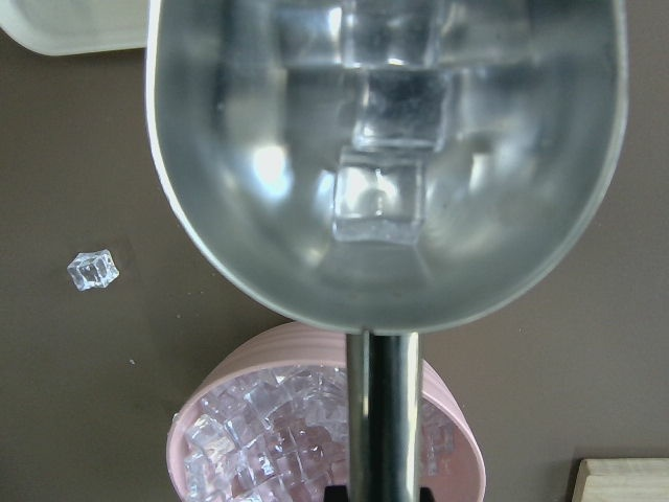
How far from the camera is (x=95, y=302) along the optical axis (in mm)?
372

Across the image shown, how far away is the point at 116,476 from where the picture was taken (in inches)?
18.31

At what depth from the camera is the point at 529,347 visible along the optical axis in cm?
35.7

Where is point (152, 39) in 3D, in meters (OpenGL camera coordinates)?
(-0.033, 0.038, -0.088)

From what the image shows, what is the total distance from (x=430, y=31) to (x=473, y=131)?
2.3 cm

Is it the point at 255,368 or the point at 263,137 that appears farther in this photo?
the point at 255,368

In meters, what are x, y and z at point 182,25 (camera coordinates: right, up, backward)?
(-0.029, 0.042, -0.091)

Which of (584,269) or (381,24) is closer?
(381,24)

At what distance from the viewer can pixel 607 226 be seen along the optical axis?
0.308m

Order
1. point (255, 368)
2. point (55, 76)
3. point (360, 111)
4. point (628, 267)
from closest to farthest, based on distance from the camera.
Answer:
point (360, 111) < point (255, 368) < point (55, 76) < point (628, 267)

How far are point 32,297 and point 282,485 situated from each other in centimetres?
24.3

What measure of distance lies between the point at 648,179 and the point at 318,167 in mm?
268

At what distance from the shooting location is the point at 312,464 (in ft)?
1.243

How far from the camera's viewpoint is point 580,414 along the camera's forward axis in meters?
0.383

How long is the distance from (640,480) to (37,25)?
536mm

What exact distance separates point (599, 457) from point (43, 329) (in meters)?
0.469

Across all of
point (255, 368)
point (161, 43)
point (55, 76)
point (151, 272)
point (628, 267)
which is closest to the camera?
point (161, 43)

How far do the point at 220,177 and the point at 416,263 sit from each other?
45 mm

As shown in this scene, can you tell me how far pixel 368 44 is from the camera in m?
0.108

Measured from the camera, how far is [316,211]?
0.107 meters

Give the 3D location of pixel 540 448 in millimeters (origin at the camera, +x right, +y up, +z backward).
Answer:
(171, -166, -404)

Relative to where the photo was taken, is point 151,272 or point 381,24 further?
point 151,272

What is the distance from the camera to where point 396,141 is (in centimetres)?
10.8
